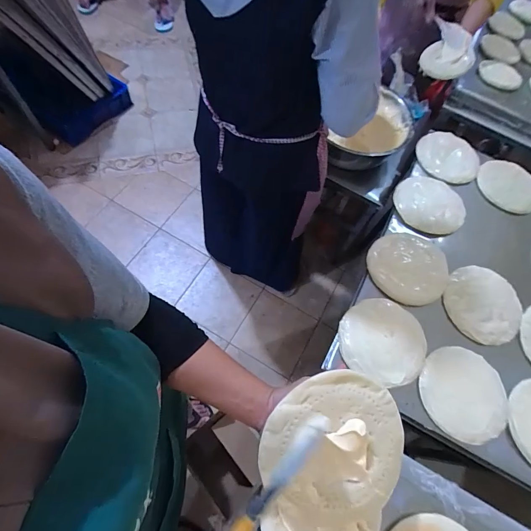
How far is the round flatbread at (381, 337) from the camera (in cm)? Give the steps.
Edges: (386, 298), (386, 388)
True span: about 21.0 cm
Span in pixels = 388 - 298 = 90 px
Focal length: about 320 px
Distance from the camera = focal length * true span / span in pixels = 320 * 21.0 / 90 = 74.7 cm
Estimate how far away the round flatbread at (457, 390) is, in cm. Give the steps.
Edges: (462, 347), (462, 443)
True span: about 21.1 cm
Span in pixels = 443 - 347 = 96 px
Distance from the camera = focal length * true span / span in pixels = 320 * 21.1 / 96 = 70.3 cm
